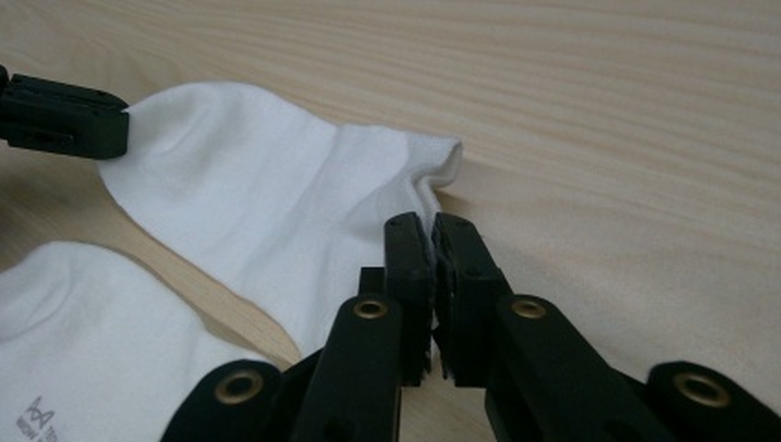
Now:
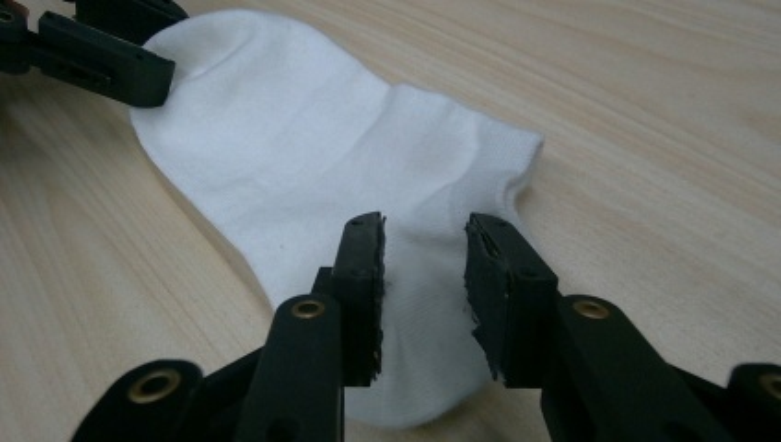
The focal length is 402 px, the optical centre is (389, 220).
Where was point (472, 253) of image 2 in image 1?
on the gripper
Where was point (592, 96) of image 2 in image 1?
hidden
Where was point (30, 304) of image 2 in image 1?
out of view
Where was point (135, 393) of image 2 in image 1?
on the gripper
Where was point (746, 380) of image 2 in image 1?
on the gripper
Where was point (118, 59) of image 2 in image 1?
moved
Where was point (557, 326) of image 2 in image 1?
on the gripper
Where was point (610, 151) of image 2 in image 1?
hidden
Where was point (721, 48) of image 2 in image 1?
[508, 181]
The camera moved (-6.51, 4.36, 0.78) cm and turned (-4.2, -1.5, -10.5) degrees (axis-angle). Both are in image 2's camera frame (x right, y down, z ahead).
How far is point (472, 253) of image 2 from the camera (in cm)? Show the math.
Match in image 1: it moves with the camera, so can't triangulate
Depth: about 8.8 cm
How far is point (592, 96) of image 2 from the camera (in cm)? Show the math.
Match in image 1: hidden, so can't triangulate
Depth: about 13.9 cm
